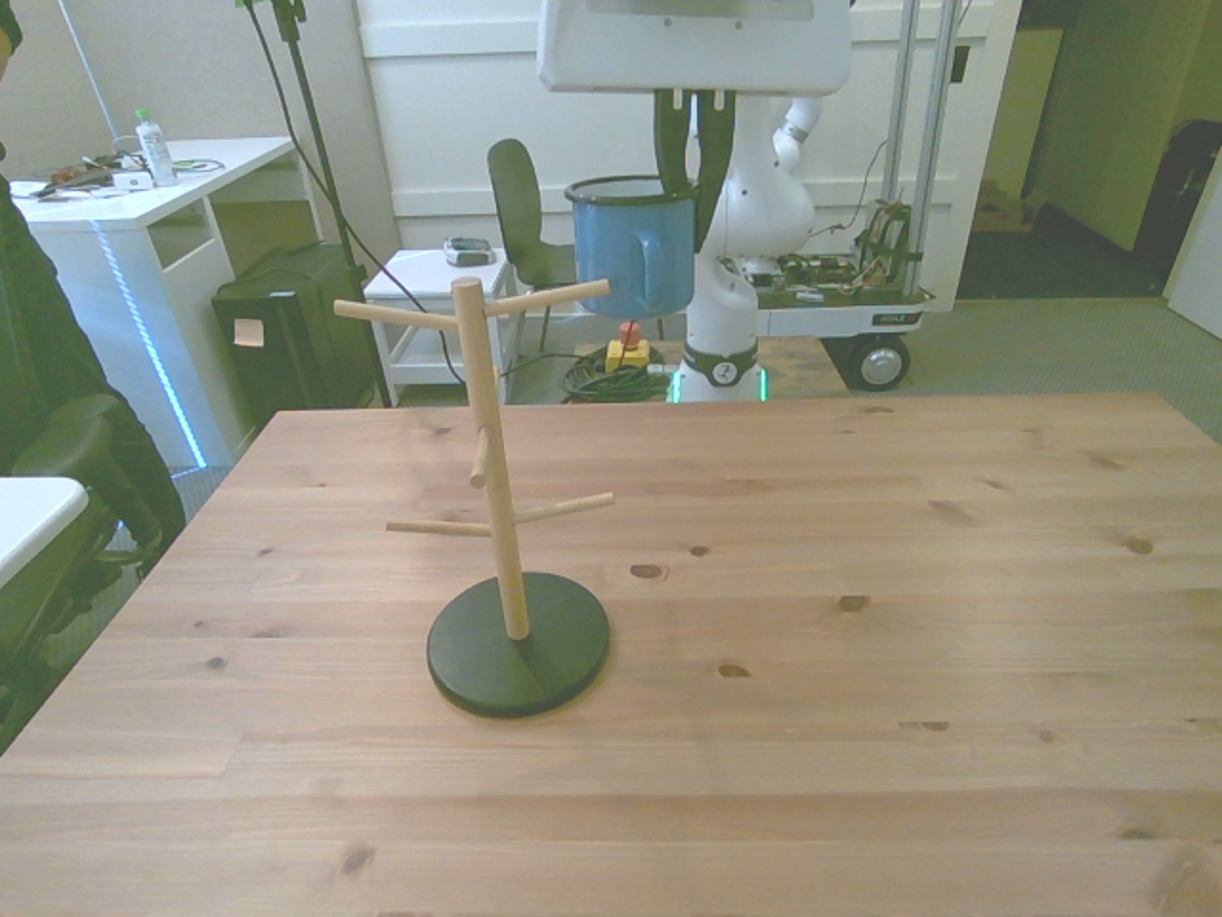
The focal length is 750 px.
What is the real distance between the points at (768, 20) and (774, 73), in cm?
3.0
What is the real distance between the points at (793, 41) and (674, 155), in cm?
9.9
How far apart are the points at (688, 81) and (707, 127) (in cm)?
3.0
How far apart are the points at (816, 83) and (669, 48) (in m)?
0.098
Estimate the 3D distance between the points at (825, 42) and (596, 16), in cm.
14.6
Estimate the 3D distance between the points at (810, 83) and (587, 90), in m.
0.143
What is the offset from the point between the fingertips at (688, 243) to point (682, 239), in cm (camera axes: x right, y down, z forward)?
-0.5, 0.1, -1.2
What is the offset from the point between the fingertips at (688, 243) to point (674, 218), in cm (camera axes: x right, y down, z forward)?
-1.0, -1.4, -0.9
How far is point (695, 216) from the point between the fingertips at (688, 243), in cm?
2.1
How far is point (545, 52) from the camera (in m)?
0.448
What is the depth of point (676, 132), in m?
0.482
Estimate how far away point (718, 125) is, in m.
0.484
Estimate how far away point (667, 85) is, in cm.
46.7
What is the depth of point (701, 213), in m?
0.500
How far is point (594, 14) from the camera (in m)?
0.447
